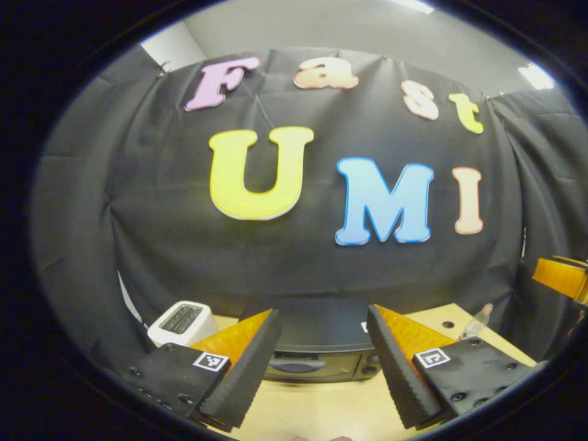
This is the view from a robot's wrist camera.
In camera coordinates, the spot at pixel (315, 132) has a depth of 58.6 cm.
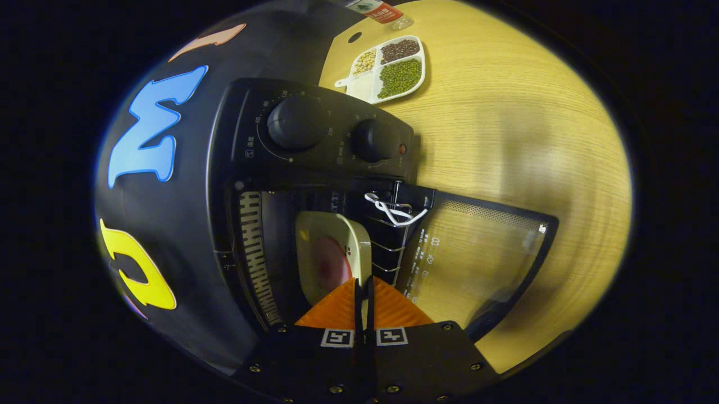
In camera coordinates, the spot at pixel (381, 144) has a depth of 12.5 cm.
